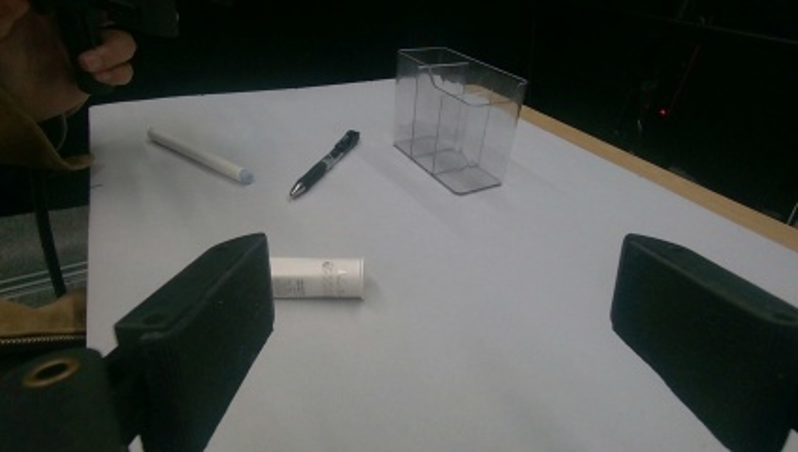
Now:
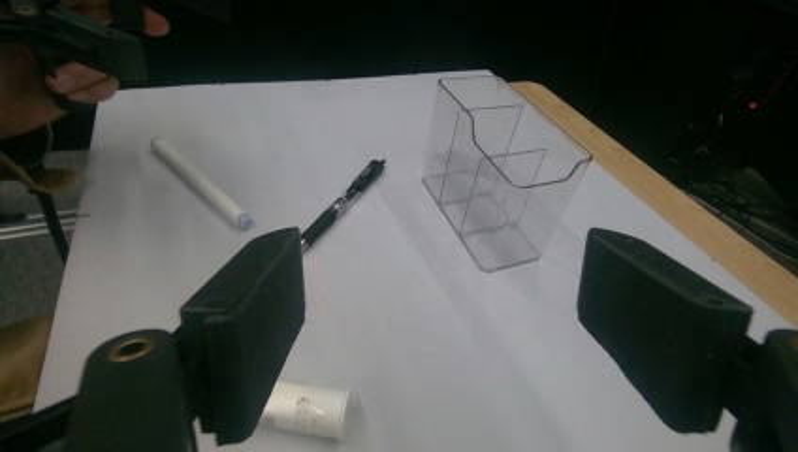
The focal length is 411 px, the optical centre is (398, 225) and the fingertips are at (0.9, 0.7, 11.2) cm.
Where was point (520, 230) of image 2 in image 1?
[481, 168]
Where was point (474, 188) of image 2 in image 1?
[438, 146]
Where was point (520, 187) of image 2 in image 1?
[475, 106]
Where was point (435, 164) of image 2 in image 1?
[403, 133]
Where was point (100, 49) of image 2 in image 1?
[143, 9]
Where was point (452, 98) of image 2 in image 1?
[412, 62]
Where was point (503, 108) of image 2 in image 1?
[455, 66]
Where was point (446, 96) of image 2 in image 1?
[407, 63]
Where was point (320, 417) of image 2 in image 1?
[344, 274]
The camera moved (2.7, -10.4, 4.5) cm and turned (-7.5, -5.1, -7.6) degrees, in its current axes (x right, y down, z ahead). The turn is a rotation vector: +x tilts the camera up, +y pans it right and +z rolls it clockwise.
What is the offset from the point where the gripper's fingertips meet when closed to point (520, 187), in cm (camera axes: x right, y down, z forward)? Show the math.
Match in image 1: (475, 106)
Lens distortion: small
With the camera's turn undone = (475, 106) rotated by (7.5, 5.1, 7.6) degrees = (538, 56)
Disparity in y = 56 - 187 = -131 px
Pixels from centre = 56 - 225 = -169 px
Depth = (focal length · move down - pixels from centre · move ahead) / disparity = (411 · (-10.4) - (-169) · 4.5) / (-131) = (-4274.4 - (-760.5)) / (-131) = -3513.9 / (-131) = 26.8 cm
Right of the camera = (x - centre x) · depth / focal length = (520 - 398) · 26.8 / 411 = 8.0 cm
Down from the camera = (y - centre y) · depth / focal length = (187 - 225) · 26.8 / 411 = -2.5 cm
Offset = (right, down, depth) - fingertips = (8.0, -2.5, 26.8) - (0.9, 0.7, 11.2) = (7.1, -3.2, 15.6) cm
Between the fingers? no
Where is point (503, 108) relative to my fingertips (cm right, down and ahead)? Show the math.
Match in image 1: (455, 66)
Lens distortion: small
With the camera's turn undone = (455, 66) rotated by (7.5, 5.1, 7.6) degrees = (524, 9)
Disparity in y = 9 - 108 = -99 px
Pixels from centre = 9 - 225 = -216 px
Depth = (focal length · move down - pixels from centre · move ahead) / disparity = (411 · (-10.4) - (-216) · 4.5) / (-99) = (-4274.4 - (-972)) / (-99) = -3302.4 / (-99) = 33.4 cm
Right of the camera = (x - centre x) · depth / focal length = (503 - 398) · 33.4 / 411 = 8.5 cm
Down from the camera = (y - centre y) · depth / focal length = (108 - 225) · 33.4 / 411 = -9.5 cm
Offset = (right, down, depth) - fingertips = (8.5, -9.5, 33.4) - (0.9, 0.7, 11.2) = (7.6, -10.2, 22.2) cm
Between the fingers? no
